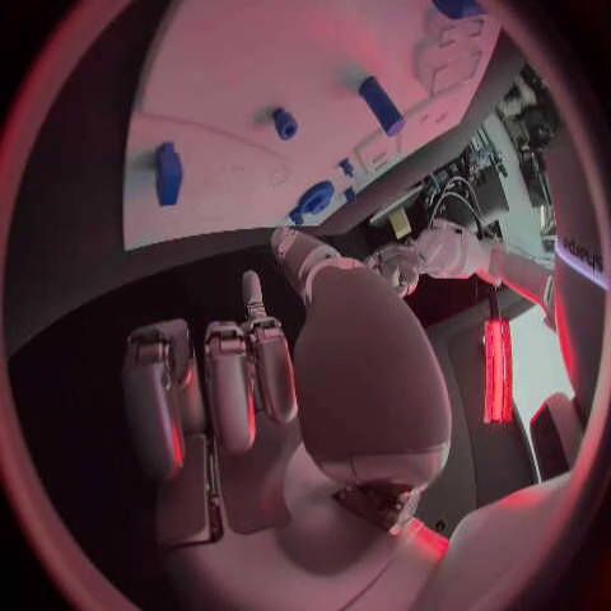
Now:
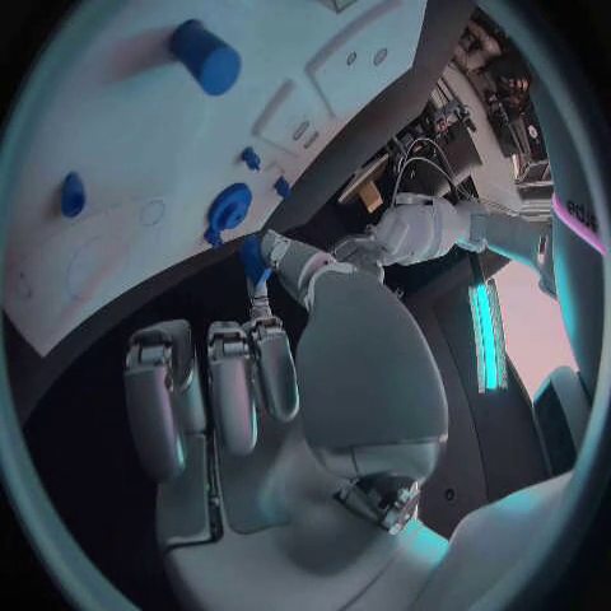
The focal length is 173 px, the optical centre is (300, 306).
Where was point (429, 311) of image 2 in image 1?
[443, 346]
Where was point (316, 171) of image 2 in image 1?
[372, 189]
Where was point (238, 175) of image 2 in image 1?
[333, 175]
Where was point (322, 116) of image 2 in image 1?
[394, 150]
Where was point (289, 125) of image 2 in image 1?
[374, 152]
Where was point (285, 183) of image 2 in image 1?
[352, 192]
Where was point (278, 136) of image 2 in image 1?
[365, 157]
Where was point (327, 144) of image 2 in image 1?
[387, 170]
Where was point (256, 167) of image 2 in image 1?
[349, 173]
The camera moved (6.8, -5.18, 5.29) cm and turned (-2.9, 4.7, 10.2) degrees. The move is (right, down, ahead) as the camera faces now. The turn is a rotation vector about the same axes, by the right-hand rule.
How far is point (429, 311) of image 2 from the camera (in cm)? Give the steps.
Match in image 1: (443, 346)
Lens distortion: too large to triangulate
Estimated depth ≈ 211.9 cm
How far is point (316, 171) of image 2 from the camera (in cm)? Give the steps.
Match in image 1: (372, 189)
Lens distortion: too large to triangulate
Estimated depth ≈ 30.8 cm
